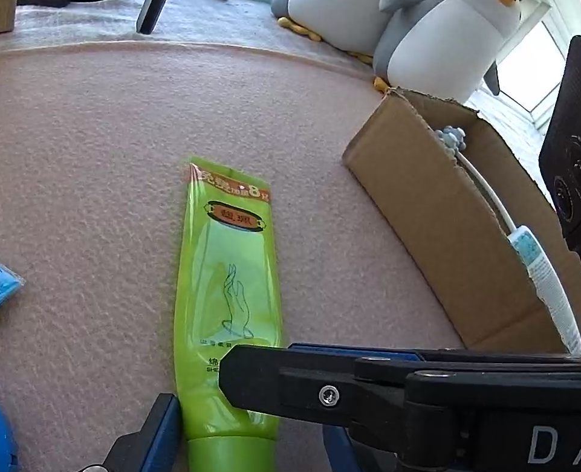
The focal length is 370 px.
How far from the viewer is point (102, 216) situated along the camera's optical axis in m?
0.146

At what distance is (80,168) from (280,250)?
10.5 cm

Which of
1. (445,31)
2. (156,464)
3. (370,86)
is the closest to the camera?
(156,464)

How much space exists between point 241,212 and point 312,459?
0.111 m

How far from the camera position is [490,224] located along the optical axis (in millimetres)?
177

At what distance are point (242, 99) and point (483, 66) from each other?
28.8 cm

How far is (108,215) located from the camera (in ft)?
0.485

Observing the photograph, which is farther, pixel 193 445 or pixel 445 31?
pixel 445 31

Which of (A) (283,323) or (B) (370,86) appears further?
(B) (370,86)

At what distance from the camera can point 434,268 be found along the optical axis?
8.39 inches

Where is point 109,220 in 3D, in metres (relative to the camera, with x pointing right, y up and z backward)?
(-0.077, 0.009, -0.147)

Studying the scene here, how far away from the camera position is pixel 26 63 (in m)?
0.186

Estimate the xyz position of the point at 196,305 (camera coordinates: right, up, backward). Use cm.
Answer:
(-3.3, -2.4, -12.6)

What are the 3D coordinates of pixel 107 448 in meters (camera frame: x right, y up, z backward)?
(-0.059, -0.067, -0.095)

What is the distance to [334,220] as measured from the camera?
0.212m

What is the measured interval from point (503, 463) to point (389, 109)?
206mm

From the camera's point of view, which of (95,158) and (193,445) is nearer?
(193,445)

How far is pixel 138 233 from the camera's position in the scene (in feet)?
0.489

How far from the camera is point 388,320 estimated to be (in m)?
0.187

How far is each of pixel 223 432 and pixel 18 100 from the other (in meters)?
0.208

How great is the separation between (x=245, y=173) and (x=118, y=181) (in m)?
0.069

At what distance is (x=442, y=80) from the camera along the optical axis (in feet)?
1.169

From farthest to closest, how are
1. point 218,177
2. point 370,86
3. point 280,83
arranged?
point 370,86 → point 280,83 → point 218,177
